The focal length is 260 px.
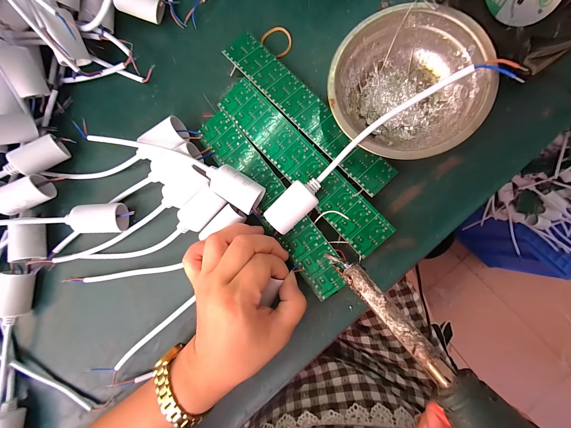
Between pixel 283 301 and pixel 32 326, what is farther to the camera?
pixel 32 326

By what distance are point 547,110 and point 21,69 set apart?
1.645 ft

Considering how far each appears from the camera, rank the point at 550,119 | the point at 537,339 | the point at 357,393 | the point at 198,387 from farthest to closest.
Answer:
the point at 537,339, the point at 357,393, the point at 550,119, the point at 198,387

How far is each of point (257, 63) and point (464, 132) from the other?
196mm

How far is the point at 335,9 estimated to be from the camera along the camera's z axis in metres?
0.264

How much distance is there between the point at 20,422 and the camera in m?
0.265

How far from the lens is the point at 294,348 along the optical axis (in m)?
0.246

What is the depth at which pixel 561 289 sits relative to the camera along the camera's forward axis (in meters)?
0.910

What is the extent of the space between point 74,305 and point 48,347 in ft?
0.191

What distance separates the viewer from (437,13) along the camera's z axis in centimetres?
21.2

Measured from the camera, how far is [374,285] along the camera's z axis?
0.565ft

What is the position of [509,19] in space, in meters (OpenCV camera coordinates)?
(0.181, -0.157, 0.208)

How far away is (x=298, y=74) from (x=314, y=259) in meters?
0.188

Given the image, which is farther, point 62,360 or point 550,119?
point 62,360

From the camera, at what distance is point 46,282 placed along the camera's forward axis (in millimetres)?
284

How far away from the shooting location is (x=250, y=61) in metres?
0.255

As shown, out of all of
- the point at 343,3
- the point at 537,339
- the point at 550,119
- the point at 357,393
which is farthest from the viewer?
the point at 537,339

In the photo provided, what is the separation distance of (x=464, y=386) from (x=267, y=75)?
0.917 feet

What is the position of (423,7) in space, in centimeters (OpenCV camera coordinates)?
(11.4, -17.1, 21.3)

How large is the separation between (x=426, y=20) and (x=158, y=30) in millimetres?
273

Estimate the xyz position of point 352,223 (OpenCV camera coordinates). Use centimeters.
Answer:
(6.1, 0.9, 23.5)

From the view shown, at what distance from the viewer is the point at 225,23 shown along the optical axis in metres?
0.277

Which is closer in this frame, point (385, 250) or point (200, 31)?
point (385, 250)
